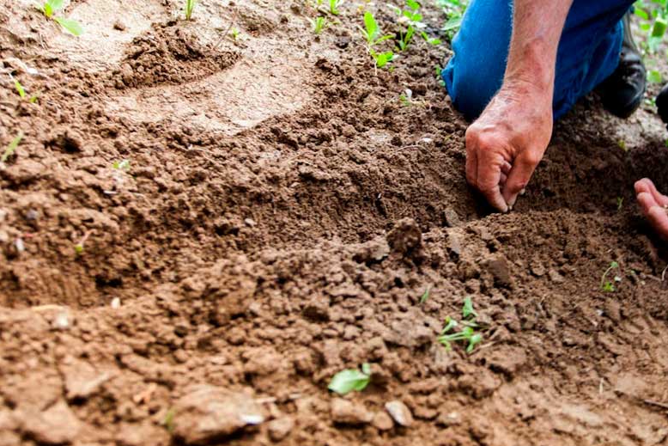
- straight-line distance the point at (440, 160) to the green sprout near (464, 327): 0.323 meters.
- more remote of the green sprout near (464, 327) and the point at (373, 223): The point at (373, 223).
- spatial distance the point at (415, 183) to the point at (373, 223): 0.096 meters.
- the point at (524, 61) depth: 1.087 meters.
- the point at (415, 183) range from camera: 1.082 meters.
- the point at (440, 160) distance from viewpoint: 1.131 meters.
